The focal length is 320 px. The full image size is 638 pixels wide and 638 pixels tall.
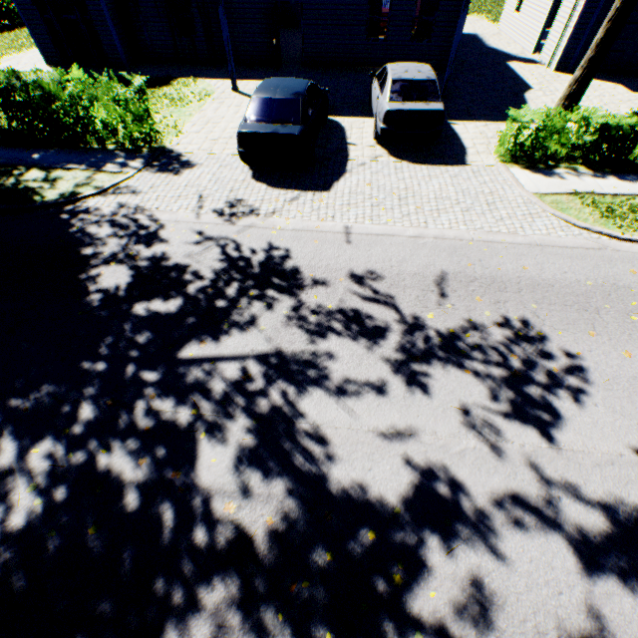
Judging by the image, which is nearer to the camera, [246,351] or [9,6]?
[246,351]

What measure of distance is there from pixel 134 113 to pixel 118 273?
539cm

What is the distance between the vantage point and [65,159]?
922 centimetres

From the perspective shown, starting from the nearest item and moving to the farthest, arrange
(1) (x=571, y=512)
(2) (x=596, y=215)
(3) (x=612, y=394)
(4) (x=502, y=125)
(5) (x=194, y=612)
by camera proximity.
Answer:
(5) (x=194, y=612), (1) (x=571, y=512), (3) (x=612, y=394), (2) (x=596, y=215), (4) (x=502, y=125)

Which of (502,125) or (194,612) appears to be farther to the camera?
(502,125)

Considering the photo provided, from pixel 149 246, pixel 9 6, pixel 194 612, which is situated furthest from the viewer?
pixel 9 6

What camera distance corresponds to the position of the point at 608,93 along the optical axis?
43.0 feet

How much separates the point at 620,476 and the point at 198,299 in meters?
6.63

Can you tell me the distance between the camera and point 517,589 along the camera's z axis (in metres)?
3.28

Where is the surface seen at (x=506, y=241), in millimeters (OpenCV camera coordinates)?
(4043, -1662, 6863)

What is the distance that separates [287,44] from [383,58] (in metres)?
7.00

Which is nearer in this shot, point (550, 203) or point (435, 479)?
point (435, 479)

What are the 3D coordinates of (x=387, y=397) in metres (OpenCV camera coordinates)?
(0.99, 1.13, 4.62)

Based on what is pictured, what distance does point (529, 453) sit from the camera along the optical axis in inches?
162

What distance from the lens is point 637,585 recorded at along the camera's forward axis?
330cm

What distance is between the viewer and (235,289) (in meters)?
5.99

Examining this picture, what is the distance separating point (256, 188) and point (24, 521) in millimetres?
7468

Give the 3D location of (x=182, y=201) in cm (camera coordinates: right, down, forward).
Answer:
(-336, -289, 788)

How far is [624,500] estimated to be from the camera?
3.78 m

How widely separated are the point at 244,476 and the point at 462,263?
5.47m

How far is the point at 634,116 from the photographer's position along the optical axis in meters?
8.52

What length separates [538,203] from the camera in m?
7.68

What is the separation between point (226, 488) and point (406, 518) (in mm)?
2146
